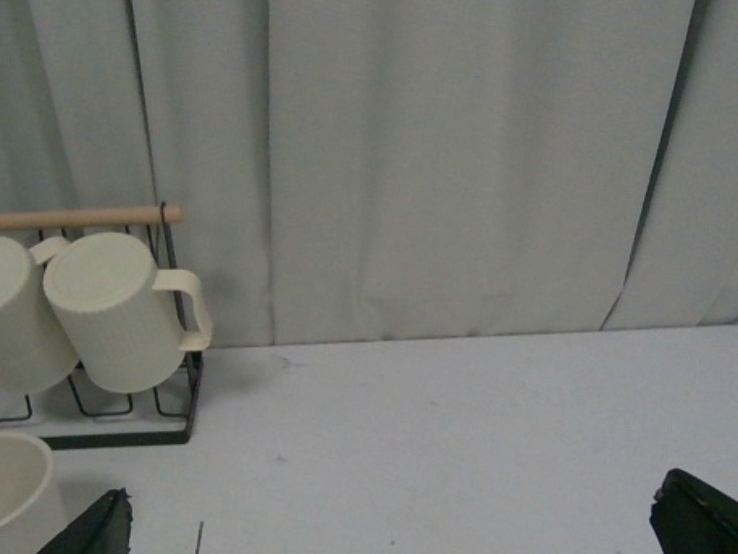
- the cup at (x=107, y=291) offset left or right of the gripper: Left by 14.6 cm
- the cup at (x=107, y=291) approach depth from the fingertips: 31.1 cm
